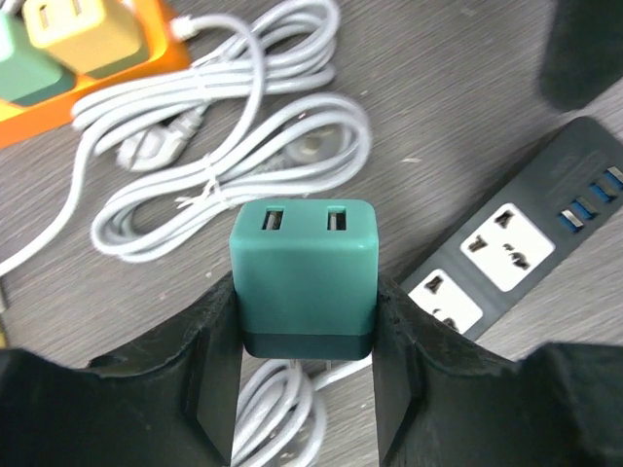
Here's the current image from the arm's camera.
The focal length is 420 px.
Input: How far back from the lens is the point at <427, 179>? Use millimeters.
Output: 251mm
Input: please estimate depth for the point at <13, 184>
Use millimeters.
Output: 286mm
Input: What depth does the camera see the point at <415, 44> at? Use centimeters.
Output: 25.3cm
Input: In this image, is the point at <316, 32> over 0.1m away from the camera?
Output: yes
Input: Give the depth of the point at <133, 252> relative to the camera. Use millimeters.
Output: 251mm
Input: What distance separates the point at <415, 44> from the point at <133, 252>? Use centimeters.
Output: 21.1cm
